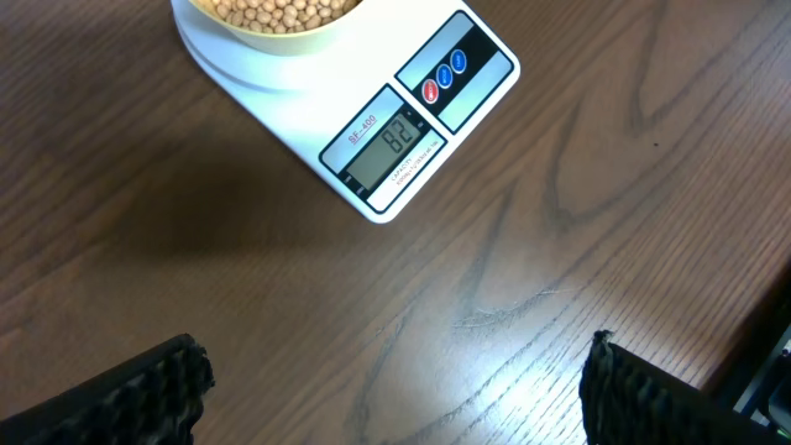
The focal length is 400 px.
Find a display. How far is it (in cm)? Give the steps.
Pixel: (388, 147)
Endpoints: (357, 180), (410, 124)
Span in the image = sqrt((410 - 357)^2 + (180 - 124)^2) = 77 px
True span ≈ 5.1 cm
Distance = focal length * true span / span in the image = 400 * 5.1 / 77 = 26.5 cm
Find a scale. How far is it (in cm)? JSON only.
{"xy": [372, 105], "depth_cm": 26.0}
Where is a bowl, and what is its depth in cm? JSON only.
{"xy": [305, 42], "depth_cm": 21.6}
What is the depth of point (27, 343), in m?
0.250
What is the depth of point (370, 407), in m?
0.263
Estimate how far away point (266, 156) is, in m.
0.273
